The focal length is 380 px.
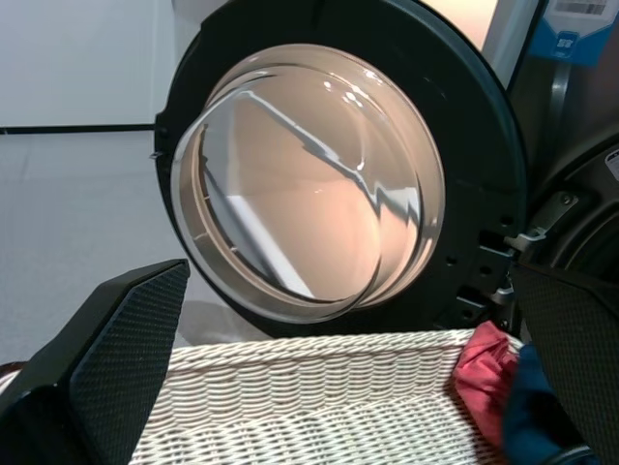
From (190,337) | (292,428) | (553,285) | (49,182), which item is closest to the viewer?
(553,285)

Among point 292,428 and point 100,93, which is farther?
point 100,93

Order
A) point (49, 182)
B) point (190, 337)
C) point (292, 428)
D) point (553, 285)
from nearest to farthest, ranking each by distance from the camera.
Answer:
point (553, 285) → point (292, 428) → point (190, 337) → point (49, 182)

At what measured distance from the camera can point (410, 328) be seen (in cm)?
42.8

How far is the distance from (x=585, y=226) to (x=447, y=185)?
0.402 ft

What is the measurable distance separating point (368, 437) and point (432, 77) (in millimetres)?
302

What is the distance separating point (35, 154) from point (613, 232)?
162.3cm

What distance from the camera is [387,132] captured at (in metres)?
0.325

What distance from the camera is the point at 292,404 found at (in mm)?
316

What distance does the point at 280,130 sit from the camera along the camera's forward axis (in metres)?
0.348

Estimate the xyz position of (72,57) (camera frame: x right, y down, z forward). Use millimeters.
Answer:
(-879, -675, 1399)

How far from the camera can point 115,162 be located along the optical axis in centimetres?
137.8

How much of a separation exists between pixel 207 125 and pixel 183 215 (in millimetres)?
105

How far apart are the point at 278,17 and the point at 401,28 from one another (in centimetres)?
11.2

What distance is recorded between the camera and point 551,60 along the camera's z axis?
31.1 centimetres

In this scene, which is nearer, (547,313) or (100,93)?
(547,313)

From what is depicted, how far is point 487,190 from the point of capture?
0.330 metres

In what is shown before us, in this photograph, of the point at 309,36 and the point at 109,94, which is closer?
the point at 309,36

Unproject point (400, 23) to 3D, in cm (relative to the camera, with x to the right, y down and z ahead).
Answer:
(7.5, -17.0, 29.8)

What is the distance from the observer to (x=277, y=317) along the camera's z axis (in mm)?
412

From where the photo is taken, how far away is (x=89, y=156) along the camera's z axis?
138.2 centimetres

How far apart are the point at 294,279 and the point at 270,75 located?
21.0 centimetres

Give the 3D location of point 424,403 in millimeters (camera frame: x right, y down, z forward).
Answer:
(111, 157, 358)
